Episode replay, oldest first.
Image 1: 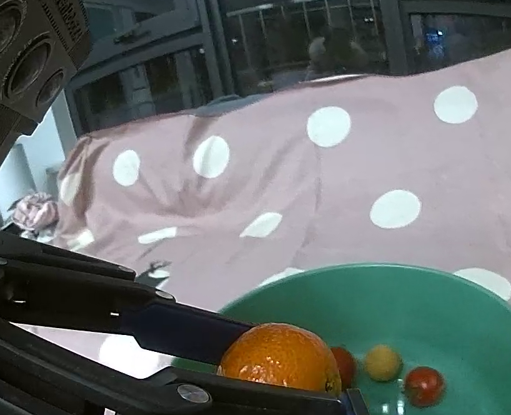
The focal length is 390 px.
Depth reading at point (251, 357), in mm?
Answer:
About 109 mm
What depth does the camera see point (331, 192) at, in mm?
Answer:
About 561 mm
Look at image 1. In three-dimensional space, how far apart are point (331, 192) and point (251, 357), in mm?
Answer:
About 471 mm
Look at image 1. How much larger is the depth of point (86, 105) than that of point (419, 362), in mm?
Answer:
About 1213 mm
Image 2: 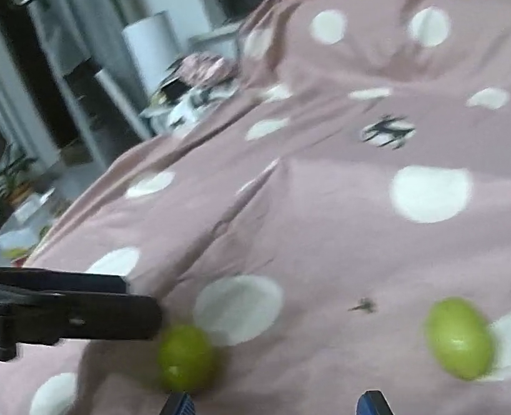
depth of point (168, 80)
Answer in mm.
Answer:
About 902 mm
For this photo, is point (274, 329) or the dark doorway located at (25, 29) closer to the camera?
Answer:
Point (274, 329)
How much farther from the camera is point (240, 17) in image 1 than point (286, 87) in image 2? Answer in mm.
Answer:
497 mm
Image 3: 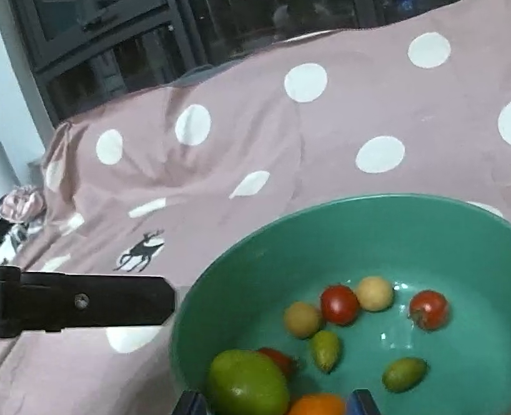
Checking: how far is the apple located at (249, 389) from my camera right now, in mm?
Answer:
About 167 mm
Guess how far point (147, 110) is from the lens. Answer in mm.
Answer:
About 682 mm
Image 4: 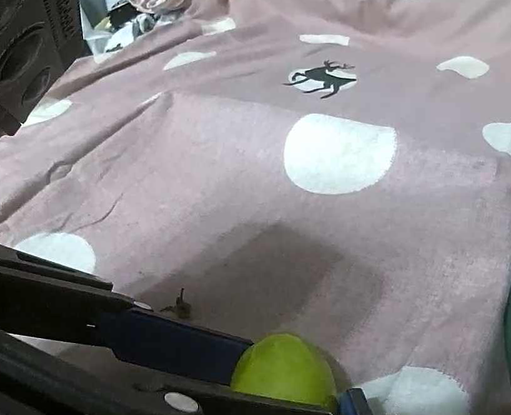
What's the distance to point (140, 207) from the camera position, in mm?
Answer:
About 238 mm
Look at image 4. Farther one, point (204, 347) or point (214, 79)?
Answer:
Point (214, 79)
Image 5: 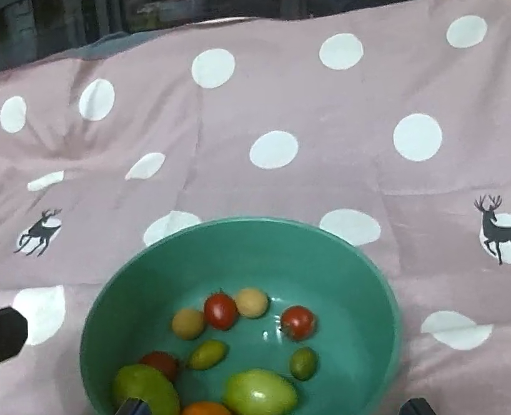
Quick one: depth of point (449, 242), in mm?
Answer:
About 405 mm
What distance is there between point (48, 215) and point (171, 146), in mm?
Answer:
About 214 mm
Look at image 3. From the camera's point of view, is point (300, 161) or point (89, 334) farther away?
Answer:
Point (300, 161)
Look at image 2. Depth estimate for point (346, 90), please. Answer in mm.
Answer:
About 645 mm
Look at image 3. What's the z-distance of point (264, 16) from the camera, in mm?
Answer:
About 1205 mm
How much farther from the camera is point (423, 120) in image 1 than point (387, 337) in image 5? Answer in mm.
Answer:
311 mm
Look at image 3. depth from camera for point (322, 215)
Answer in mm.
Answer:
About 282 mm
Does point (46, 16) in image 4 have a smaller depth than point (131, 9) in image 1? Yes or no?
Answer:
Yes
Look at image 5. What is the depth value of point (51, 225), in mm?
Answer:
About 490 mm
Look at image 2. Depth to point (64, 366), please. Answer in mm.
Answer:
About 270 mm
